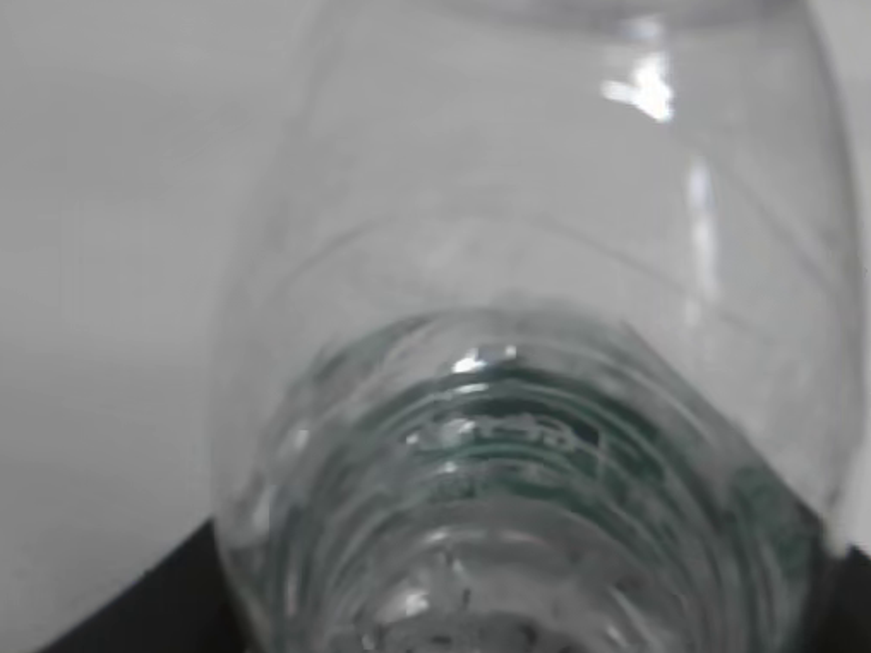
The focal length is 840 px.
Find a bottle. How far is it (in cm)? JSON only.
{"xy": [600, 208], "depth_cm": 29.9}
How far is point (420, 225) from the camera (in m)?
0.286
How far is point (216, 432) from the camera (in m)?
0.219
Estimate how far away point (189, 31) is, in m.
0.365
